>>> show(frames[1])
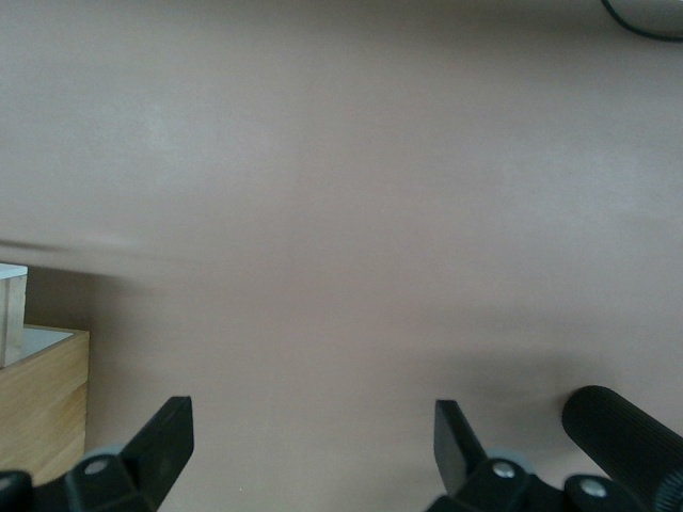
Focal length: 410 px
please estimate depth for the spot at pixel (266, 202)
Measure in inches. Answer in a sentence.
The depth is 21.8 inches.
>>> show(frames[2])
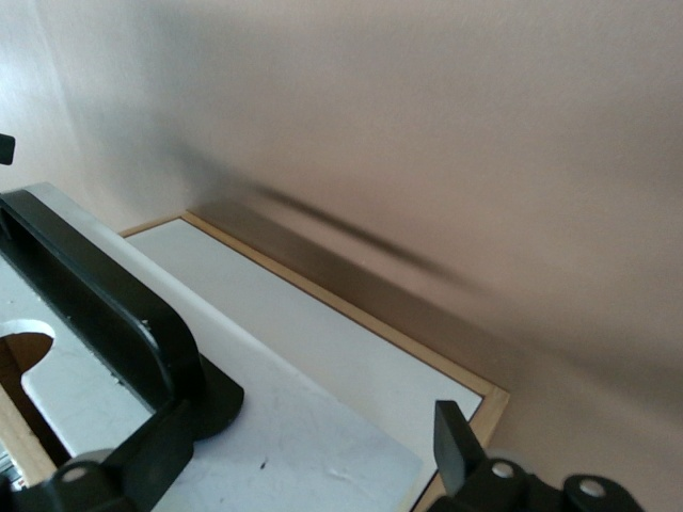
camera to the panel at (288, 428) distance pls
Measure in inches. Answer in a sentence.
Its depth is about 5.9 inches.
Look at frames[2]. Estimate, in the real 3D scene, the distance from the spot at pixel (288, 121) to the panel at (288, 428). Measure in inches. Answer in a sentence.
They're about 7.5 inches apart.
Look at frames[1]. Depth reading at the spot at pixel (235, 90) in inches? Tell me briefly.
21.1 inches from the camera.
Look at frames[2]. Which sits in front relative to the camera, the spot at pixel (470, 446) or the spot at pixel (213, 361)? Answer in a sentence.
It's the spot at pixel (470, 446).
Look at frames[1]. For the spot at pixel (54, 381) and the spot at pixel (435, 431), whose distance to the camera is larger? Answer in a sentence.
It's the spot at pixel (54, 381).
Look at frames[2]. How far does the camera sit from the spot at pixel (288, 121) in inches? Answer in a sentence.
I'd estimate 10.5 inches.
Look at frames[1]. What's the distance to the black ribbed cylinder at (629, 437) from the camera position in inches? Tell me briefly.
Depth: 19.1 inches.
